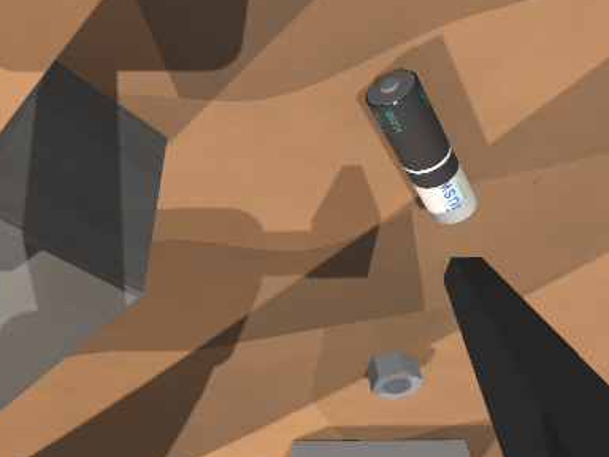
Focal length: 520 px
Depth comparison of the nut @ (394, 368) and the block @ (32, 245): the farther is the nut.
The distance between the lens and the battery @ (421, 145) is 14.2 centimeters.
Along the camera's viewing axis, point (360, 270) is 19.7 centimeters out.
